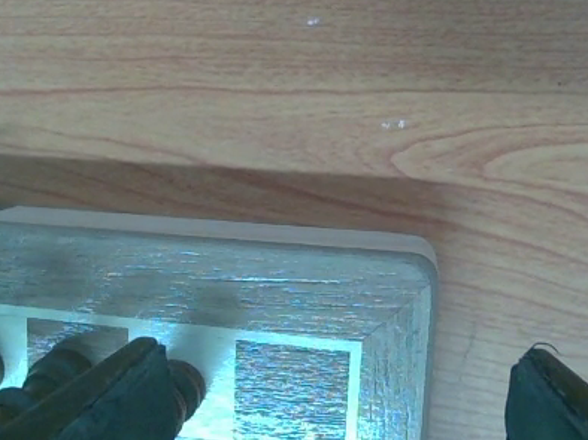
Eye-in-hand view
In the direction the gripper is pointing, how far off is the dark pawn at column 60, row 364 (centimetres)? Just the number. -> 5
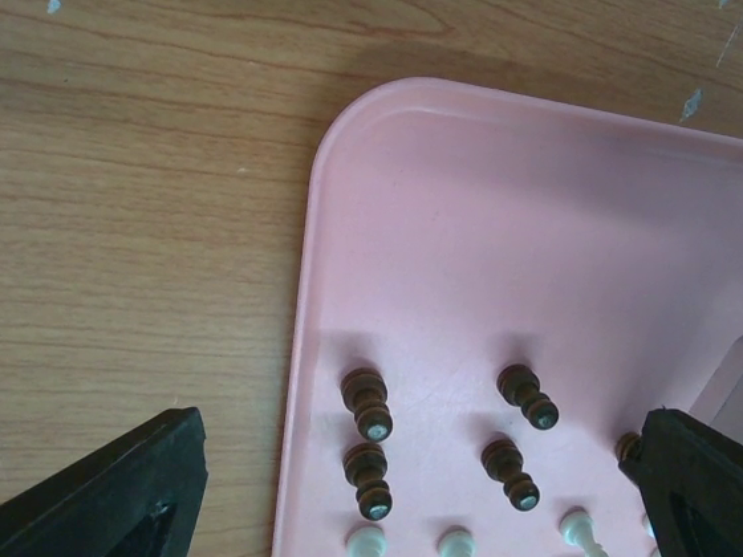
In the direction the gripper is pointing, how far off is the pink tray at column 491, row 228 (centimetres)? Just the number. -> 10
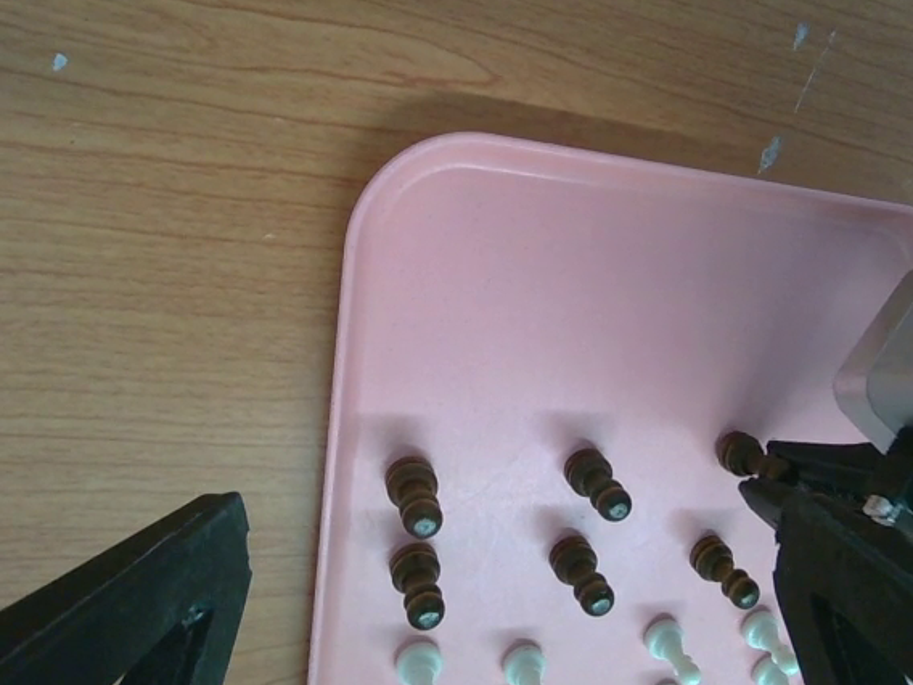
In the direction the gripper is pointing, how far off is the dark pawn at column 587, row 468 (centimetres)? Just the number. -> 10
